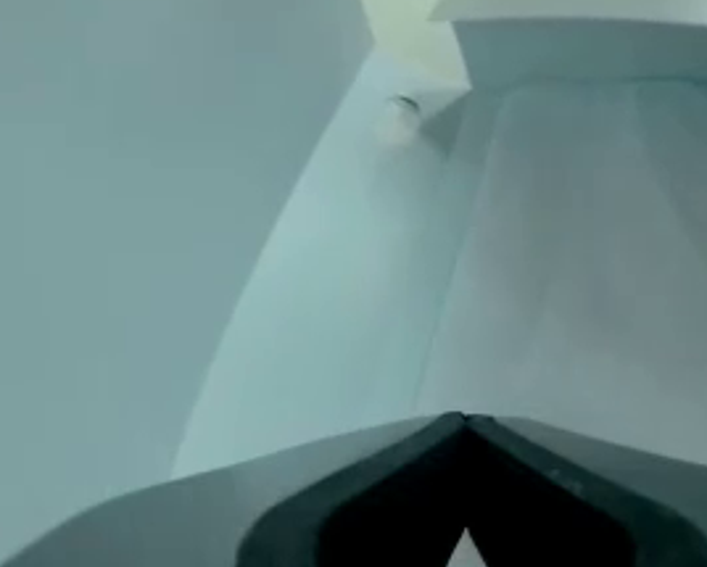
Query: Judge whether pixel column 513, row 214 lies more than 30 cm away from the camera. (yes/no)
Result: no
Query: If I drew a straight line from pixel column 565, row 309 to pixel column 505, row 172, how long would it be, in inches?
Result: approx 2.4 in
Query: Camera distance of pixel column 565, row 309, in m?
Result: Somewhere near 0.118 m.
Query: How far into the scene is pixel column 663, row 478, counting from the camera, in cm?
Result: 5.9 cm or so.
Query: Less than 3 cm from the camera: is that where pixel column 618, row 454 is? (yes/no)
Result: no
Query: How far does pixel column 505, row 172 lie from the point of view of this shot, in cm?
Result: Maybe 14.6 cm.
